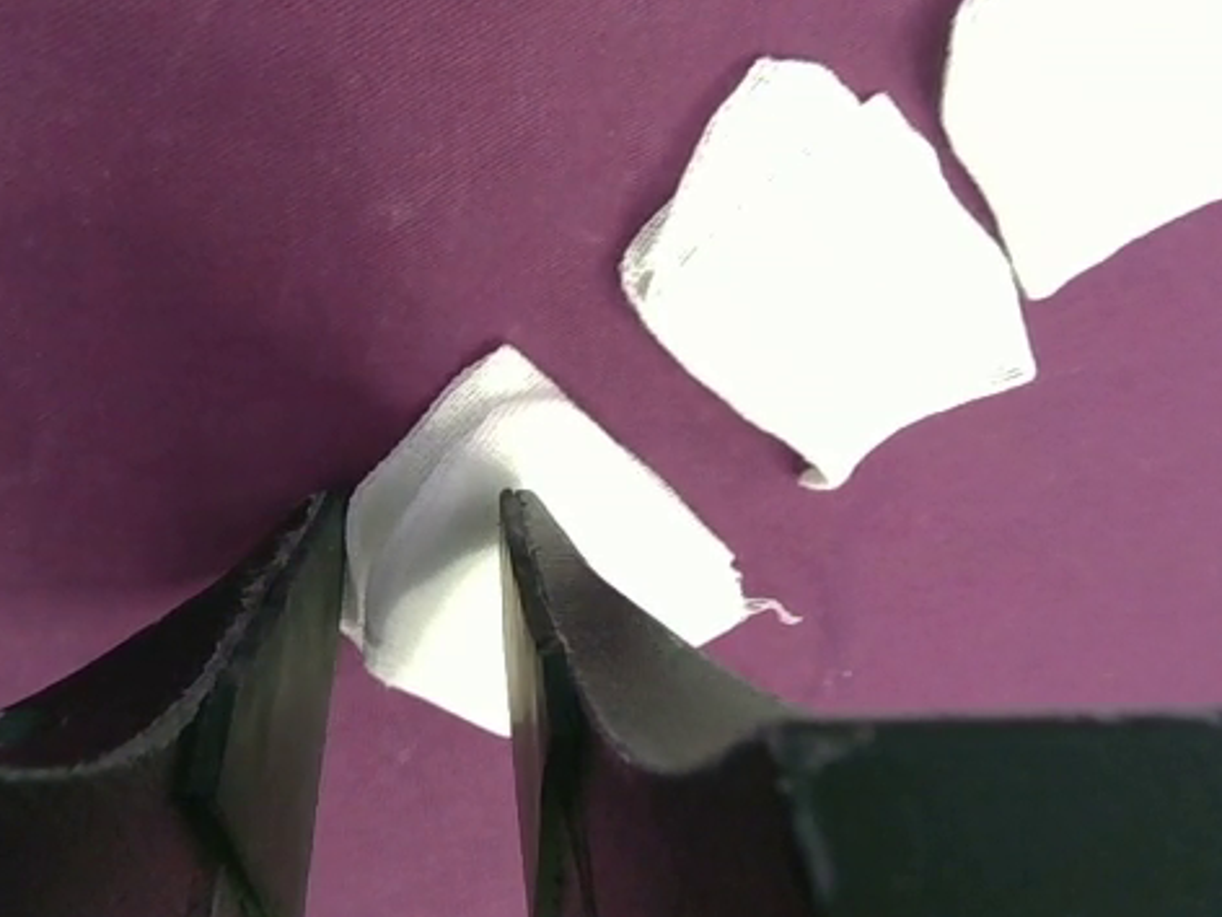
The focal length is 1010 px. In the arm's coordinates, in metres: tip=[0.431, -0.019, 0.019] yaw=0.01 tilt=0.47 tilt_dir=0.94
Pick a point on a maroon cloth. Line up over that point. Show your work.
Maroon cloth: at (135, 84)
Going straight down, the gripper lands at: (421, 504)
Error right in the picture: about -0.031 m
Error up in the picture: about 0.063 m
Picture right, in the arm's axes = (cos(yaw), sin(yaw)) = (cos(0.01), sin(0.01)) = (1.000, 0.010)
Picture up, in the arm's axes = (-sin(yaw), cos(yaw)) = (-0.010, 1.000)
Move = error right * picture right + error up * picture up = -0.031 * (1.000, 0.010) + 0.063 * (-0.010, 1.000) = (-0.032, 0.063) m
Target = tip + move = (0.431, -0.019) + (-0.032, 0.063) = (0.399, 0.044) m
Length of the move = sqrt((-0.032)^2 + 0.063^2) = 0.071 m
Lined up before the move (within 0.02 m)? 0.071 >= 0.02, so no
